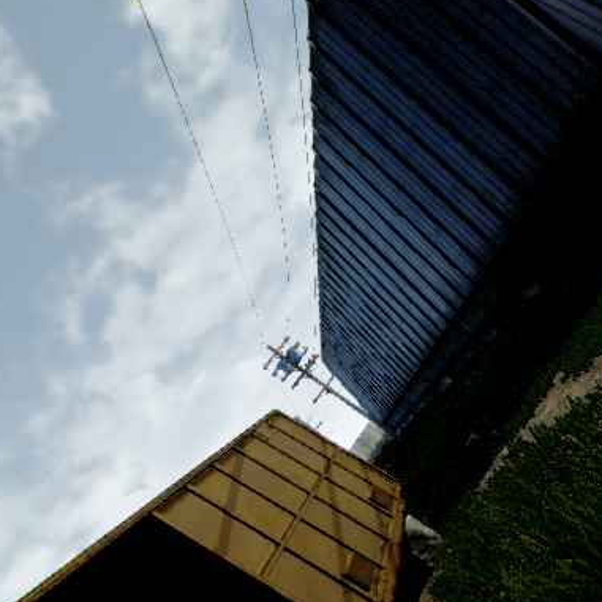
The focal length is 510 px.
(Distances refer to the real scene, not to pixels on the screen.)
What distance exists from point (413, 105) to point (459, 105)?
200 cm

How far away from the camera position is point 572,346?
873cm

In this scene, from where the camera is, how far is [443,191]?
16.9m

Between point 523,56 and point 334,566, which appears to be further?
point 523,56

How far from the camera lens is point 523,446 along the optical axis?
24.7 ft

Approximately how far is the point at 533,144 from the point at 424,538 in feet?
31.8

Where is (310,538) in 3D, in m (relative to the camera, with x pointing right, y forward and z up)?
(0.17, 7.33, -3.49)

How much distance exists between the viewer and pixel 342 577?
6.68 meters

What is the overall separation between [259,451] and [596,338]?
19.8 ft

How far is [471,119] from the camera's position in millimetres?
13616

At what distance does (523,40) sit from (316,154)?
13119 millimetres

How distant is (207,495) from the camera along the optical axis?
717 cm

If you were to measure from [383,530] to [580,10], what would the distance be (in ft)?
38.5

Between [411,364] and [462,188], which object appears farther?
[411,364]

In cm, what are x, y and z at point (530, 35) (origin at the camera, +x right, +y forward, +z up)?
(498, 1057, 572)

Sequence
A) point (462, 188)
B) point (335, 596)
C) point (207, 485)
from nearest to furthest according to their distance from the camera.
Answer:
1. point (335, 596)
2. point (207, 485)
3. point (462, 188)

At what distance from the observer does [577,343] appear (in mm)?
8210

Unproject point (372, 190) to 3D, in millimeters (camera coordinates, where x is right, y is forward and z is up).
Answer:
(3072, 21109, 4570)

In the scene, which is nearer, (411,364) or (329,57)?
(329,57)

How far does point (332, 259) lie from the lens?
1213 inches

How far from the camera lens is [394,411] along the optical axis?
44.3m

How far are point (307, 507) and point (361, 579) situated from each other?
1.55 m

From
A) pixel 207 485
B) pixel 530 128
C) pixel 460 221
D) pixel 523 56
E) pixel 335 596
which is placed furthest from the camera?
pixel 460 221
